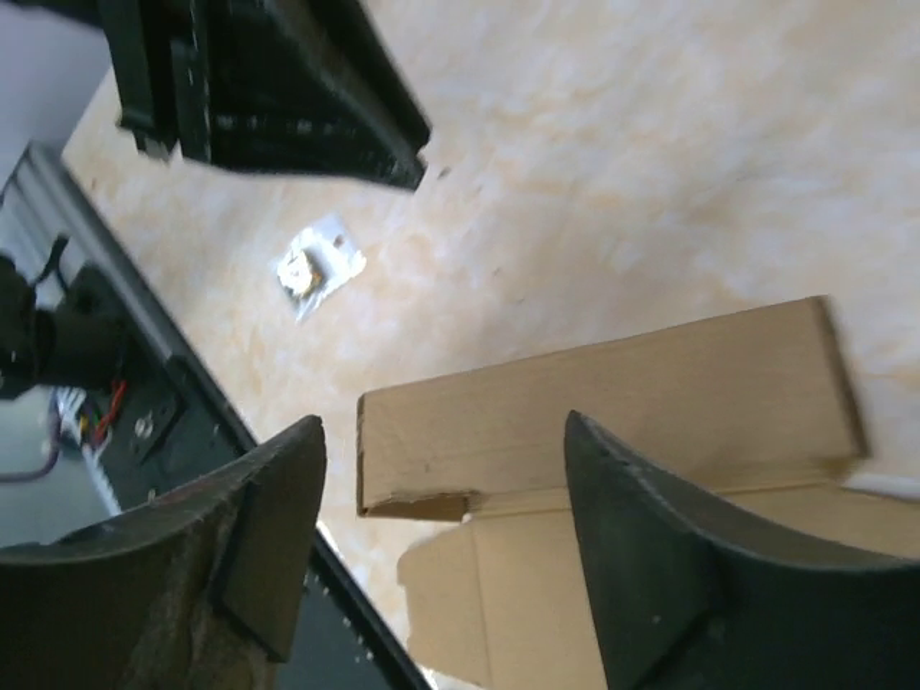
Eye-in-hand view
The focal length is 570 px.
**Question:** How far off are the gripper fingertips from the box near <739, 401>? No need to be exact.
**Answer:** It's 0.09 m.

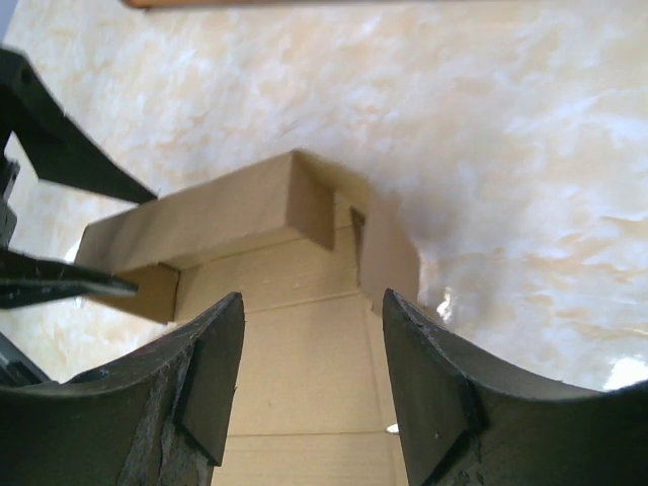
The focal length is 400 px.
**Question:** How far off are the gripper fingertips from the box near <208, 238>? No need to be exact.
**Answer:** It's 0.10 m.

